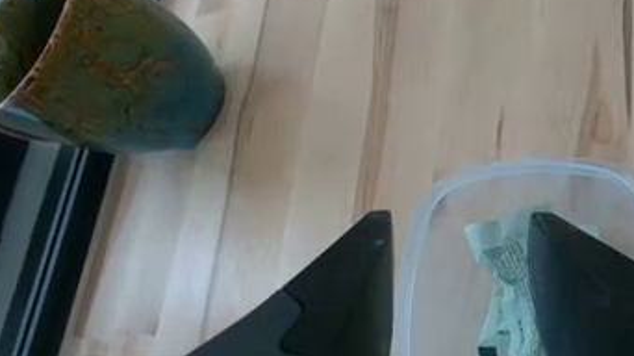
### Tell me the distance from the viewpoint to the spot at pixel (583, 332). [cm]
8 cm

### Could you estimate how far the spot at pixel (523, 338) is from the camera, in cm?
21 cm

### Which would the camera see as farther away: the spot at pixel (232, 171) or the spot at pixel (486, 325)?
the spot at pixel (232, 171)

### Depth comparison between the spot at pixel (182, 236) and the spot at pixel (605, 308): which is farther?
the spot at pixel (182, 236)

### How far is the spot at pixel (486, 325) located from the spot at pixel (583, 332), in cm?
15 cm

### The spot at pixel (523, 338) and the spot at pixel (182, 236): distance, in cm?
23 cm

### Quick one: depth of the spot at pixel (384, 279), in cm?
9 cm

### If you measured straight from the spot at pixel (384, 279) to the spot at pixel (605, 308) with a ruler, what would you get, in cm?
3 cm

